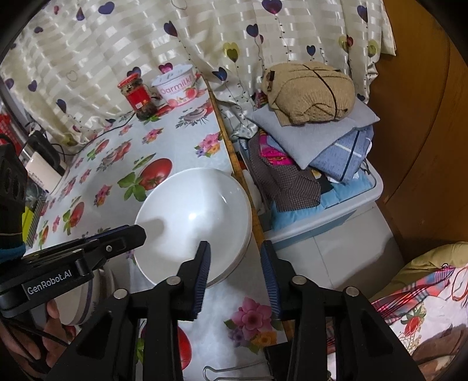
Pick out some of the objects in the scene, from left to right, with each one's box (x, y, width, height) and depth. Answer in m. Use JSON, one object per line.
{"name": "glass jar with red lid", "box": [118, 73, 39, 48], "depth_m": 0.335}
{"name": "plastic storage bin", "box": [235, 144, 148, 106], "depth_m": 0.503}
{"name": "grey pillow", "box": [247, 98, 133, 71], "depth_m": 0.446}
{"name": "dark checkered cloth", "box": [248, 132, 73, 80], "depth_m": 0.511}
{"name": "tan knitted bundle", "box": [261, 62, 94, 64], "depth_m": 0.379}
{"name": "blue folded cloth", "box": [267, 125, 107, 58], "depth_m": 0.446}
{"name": "blue folded cloth", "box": [271, 170, 103, 60], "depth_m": 0.499}

